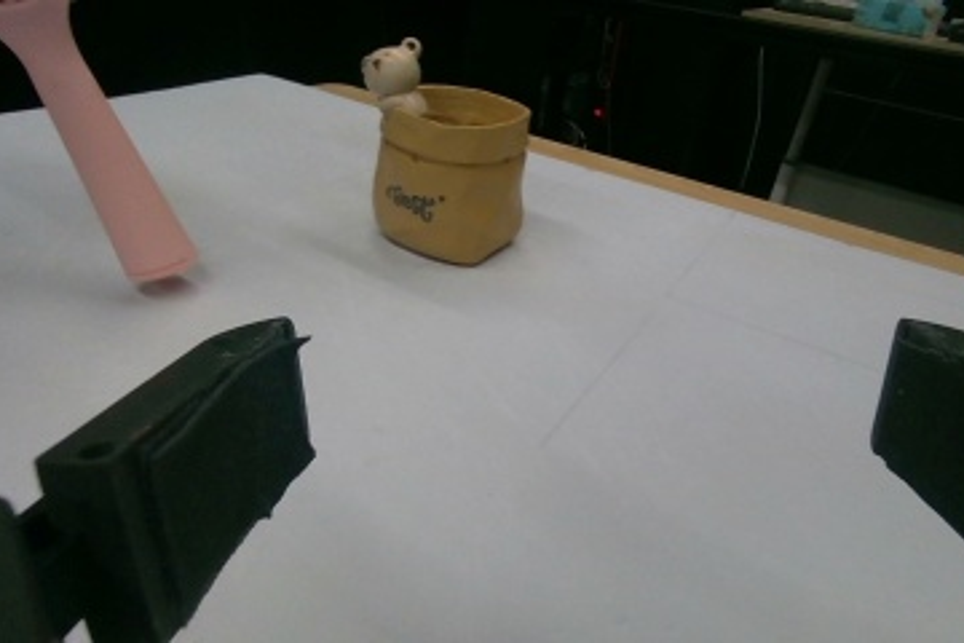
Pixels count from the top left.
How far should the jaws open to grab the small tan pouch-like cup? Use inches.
3.1
